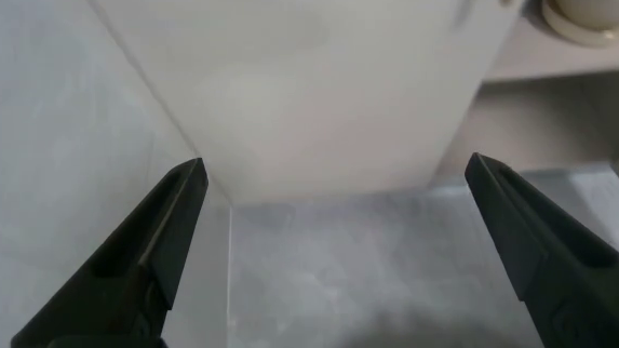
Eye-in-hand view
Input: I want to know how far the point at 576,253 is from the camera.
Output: ~3.4in
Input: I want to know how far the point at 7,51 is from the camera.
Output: ~9.4in
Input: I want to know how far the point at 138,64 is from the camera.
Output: ~13.3in
